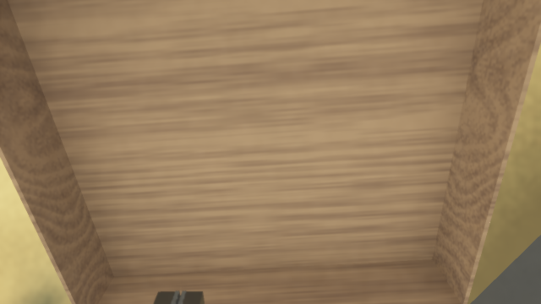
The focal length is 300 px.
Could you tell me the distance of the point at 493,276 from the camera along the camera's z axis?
24.4 centimetres

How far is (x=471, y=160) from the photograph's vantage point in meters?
0.177

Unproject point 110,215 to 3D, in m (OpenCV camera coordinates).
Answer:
(-0.113, 0.045, 0.215)

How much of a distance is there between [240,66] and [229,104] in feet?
0.077

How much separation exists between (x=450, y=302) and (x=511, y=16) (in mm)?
171

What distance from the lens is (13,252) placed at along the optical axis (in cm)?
23.3

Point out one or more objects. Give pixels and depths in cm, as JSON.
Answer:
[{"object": "tray", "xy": [263, 143], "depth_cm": 19.2}]

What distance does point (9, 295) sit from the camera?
9.93 inches

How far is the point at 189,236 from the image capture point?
0.223 m

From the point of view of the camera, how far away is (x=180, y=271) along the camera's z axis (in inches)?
9.33

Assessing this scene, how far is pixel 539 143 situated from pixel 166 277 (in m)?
0.276

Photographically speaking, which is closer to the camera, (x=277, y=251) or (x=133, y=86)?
(x=133, y=86)

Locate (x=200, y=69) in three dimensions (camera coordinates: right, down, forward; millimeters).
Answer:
(-40, -47, 173)

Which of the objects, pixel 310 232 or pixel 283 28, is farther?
pixel 310 232

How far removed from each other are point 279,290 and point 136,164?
132 millimetres

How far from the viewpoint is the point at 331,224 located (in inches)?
8.60

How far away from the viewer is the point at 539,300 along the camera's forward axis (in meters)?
0.354
